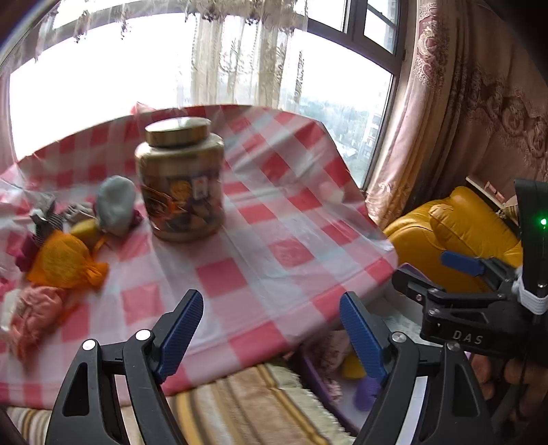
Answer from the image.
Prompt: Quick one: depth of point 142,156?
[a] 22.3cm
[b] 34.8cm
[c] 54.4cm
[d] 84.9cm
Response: [a]

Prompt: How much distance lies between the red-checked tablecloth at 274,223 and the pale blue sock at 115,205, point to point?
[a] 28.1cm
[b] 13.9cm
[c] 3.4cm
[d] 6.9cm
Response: [a]

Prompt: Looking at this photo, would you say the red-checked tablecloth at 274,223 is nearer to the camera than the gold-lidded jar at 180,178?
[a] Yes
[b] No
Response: [b]

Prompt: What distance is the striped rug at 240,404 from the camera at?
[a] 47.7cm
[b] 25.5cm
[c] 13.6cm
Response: [c]

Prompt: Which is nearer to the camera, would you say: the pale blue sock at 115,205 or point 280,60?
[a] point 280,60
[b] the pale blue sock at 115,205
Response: [b]

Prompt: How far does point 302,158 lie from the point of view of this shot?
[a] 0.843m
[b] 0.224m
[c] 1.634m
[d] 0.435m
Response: [d]

